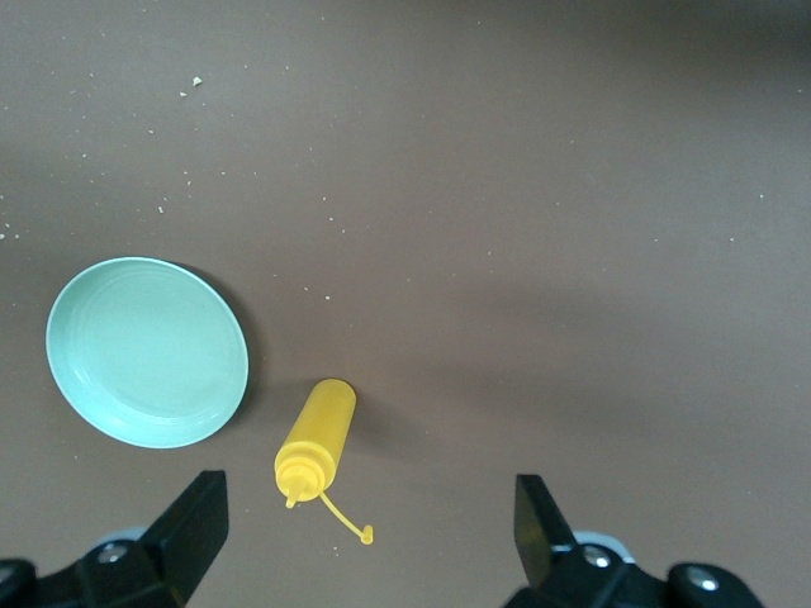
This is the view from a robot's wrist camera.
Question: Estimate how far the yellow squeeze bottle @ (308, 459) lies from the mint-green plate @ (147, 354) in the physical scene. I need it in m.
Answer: Roughly 0.246 m

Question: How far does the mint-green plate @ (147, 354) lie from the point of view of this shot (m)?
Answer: Roughly 0.497 m

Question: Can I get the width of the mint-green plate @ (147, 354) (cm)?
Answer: Roughly 19.8 cm

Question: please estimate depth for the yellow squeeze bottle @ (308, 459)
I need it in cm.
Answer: Roughly 35.8 cm

